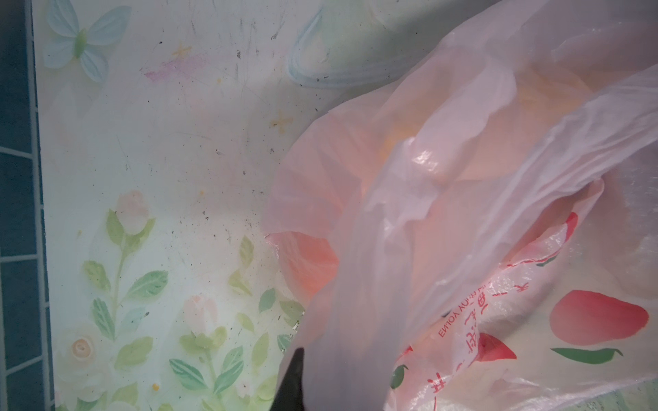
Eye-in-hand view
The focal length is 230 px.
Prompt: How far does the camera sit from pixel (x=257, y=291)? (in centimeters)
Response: 25.1 cm

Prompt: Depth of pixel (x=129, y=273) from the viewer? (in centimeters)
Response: 26.4 cm

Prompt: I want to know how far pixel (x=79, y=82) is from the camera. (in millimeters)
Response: 269 mm

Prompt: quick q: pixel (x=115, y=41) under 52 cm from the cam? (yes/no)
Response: yes

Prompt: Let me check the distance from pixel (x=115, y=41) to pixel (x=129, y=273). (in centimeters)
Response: 24.9 cm

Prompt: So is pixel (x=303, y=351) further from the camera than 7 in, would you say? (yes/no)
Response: no

